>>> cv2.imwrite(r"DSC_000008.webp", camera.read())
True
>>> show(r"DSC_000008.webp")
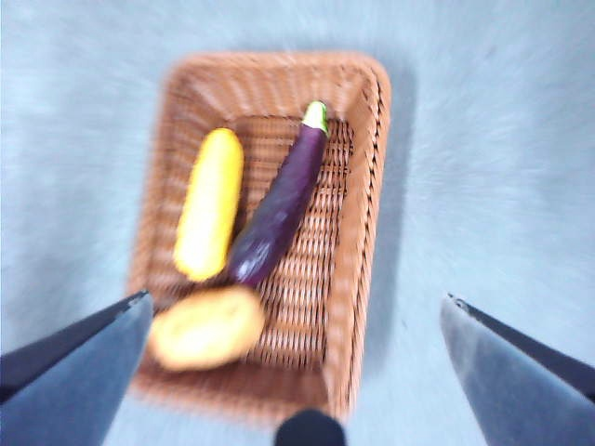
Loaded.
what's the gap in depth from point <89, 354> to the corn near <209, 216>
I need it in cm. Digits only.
26.8

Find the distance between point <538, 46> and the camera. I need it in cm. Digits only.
37.3

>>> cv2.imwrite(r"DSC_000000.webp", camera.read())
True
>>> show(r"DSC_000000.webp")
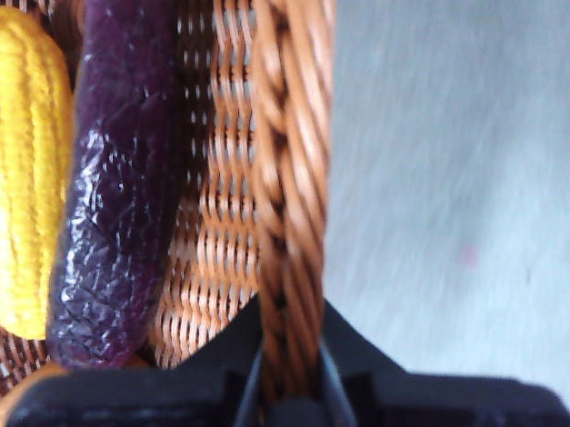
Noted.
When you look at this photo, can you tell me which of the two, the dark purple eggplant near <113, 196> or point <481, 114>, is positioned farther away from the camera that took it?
point <481, 114>

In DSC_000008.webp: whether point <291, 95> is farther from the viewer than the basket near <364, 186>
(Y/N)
Y

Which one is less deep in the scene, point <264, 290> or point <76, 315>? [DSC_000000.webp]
point <264, 290>

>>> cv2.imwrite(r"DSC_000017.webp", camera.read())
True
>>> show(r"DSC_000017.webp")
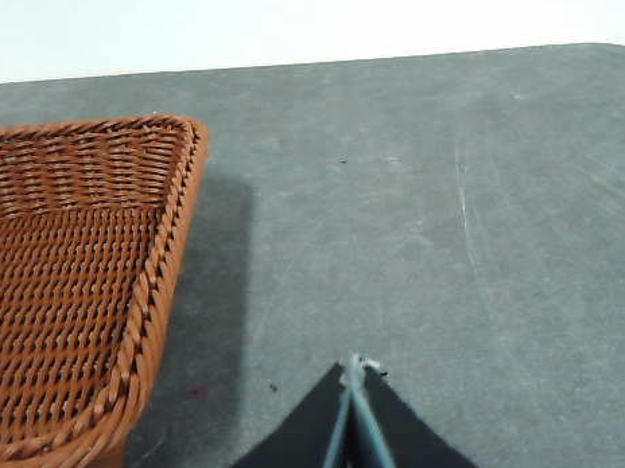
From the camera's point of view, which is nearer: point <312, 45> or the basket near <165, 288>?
basket near <165, 288>

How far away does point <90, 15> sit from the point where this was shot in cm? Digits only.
68.3

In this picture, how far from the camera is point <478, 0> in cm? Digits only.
69.7

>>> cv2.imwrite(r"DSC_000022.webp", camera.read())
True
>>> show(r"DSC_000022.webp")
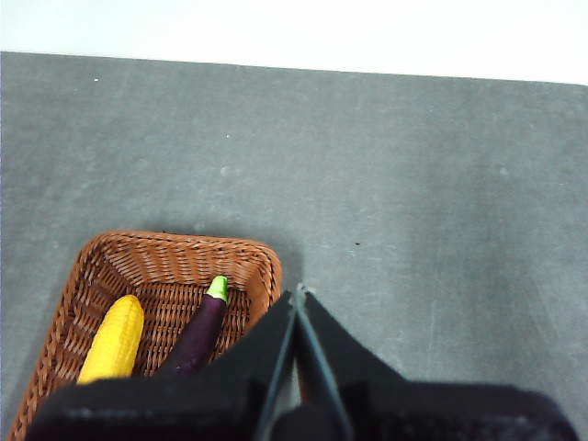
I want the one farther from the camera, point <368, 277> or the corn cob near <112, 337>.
point <368, 277>

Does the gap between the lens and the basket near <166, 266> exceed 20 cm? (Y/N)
Y

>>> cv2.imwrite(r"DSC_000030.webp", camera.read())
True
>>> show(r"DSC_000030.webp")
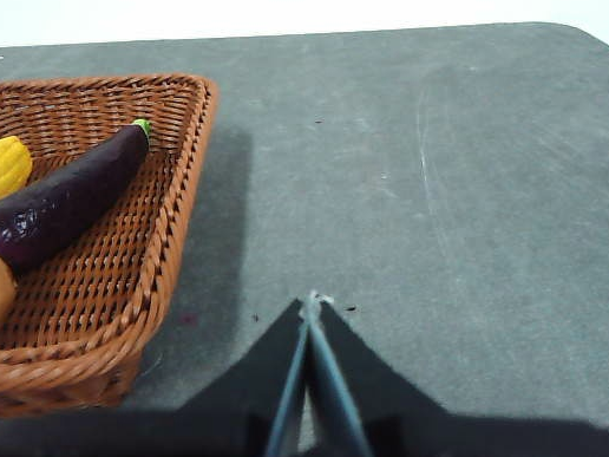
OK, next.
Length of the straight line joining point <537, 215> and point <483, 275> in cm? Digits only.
8.0

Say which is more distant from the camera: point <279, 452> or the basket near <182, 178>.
basket near <182, 178>

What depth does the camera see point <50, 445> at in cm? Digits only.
5.4

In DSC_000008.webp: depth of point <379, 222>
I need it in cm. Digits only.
37.5

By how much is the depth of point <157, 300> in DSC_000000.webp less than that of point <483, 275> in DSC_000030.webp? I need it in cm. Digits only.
15.1

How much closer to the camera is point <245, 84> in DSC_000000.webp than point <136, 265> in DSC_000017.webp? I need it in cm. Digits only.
20.7

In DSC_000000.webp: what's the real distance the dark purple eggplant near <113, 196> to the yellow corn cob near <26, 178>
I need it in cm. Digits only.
5.8

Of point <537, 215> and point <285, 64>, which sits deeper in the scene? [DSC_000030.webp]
point <285, 64>

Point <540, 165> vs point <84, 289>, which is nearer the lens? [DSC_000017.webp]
point <84, 289>

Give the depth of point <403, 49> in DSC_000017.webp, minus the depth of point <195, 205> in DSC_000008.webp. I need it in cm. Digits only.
38.1

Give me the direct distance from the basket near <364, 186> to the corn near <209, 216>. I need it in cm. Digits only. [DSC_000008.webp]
12.9

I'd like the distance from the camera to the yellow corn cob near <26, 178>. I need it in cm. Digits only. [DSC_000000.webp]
17.5

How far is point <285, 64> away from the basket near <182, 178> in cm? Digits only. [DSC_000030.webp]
37.8

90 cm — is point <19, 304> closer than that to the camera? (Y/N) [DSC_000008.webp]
Y

